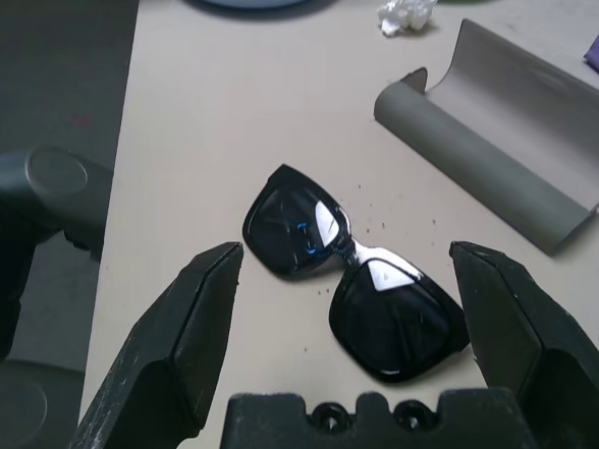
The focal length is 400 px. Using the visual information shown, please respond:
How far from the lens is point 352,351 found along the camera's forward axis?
7.46 inches

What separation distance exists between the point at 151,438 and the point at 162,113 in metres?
0.25

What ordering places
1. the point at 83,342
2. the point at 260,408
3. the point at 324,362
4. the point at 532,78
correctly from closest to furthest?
1. the point at 260,408
2. the point at 324,362
3. the point at 532,78
4. the point at 83,342

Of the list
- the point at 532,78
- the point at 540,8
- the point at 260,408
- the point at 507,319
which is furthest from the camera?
the point at 540,8

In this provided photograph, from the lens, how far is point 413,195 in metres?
0.25

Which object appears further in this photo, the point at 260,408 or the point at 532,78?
the point at 532,78

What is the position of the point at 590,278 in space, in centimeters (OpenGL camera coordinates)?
(16.4, -3.0, -22.2)

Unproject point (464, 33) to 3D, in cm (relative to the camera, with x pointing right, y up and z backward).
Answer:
(12.2, 14.2, -29.4)

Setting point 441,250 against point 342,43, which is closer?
point 441,250

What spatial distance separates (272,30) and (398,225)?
22.4cm

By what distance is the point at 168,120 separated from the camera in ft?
0.91

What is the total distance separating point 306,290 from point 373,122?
0.14 meters

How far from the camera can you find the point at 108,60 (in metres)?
1.58

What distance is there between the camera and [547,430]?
7.6 cm

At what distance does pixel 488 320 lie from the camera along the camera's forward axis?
97 mm

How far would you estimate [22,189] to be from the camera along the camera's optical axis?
0.39 m

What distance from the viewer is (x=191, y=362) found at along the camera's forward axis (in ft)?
0.27

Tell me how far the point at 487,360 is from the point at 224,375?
12.3 centimetres

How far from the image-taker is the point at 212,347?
0.314 ft

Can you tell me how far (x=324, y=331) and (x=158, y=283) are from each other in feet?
0.29

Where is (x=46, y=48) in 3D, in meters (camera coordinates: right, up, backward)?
(-1.017, 0.709, -1.608)

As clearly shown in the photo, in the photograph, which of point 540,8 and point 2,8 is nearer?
point 540,8

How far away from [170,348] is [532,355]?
0.07 m
